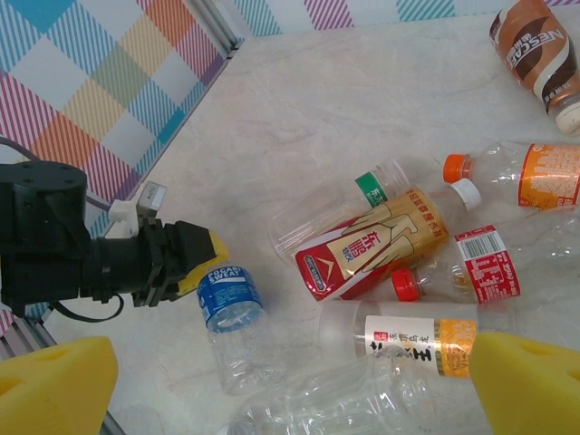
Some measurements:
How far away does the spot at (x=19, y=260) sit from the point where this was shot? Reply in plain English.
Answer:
Looking through the camera, the spot at (x=19, y=260) is about 28.4 centimetres away.
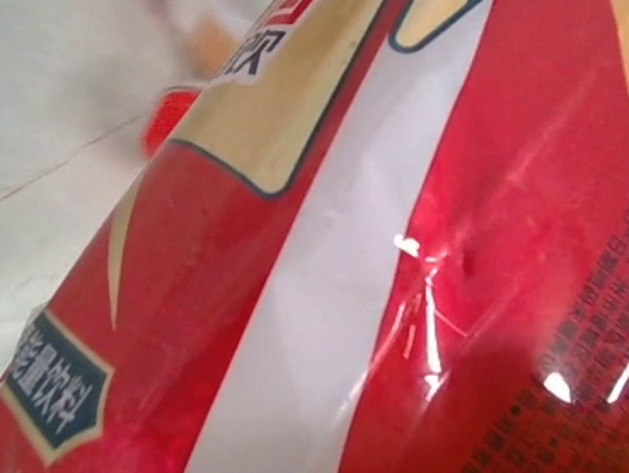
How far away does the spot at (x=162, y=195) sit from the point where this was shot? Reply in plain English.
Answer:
Looking through the camera, the spot at (x=162, y=195) is about 6.6 centimetres away.
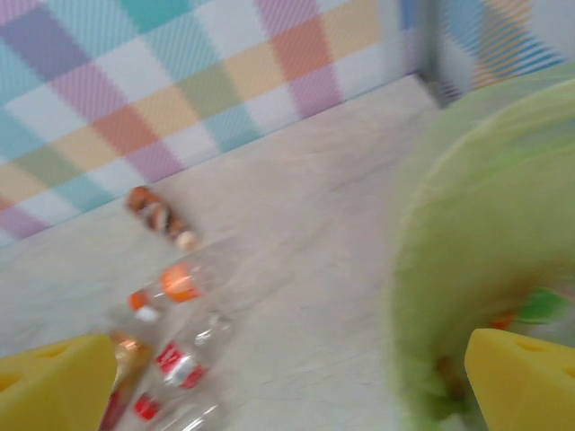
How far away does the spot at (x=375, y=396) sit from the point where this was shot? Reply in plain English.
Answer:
Looking through the camera, the spot at (x=375, y=396) is about 39.8 centimetres away.
